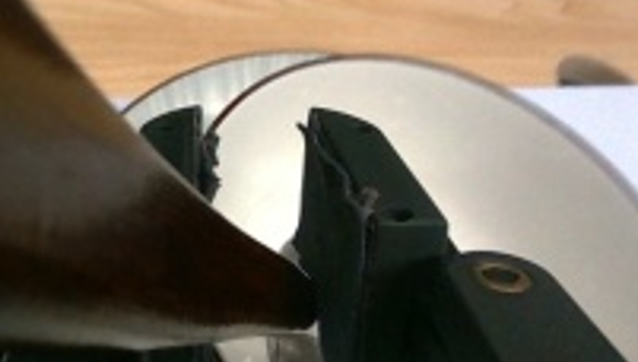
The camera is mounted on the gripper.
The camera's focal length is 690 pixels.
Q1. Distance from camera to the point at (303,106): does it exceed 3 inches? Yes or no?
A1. yes

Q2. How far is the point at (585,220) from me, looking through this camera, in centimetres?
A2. That's 18.5 centimetres.

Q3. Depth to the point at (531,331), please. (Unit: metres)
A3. 0.070 metres or so.

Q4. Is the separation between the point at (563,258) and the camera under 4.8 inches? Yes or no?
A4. no

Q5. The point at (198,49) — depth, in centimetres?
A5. Roughly 29.6 centimetres.

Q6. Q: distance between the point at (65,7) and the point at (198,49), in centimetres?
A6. Around 6.1 centimetres.

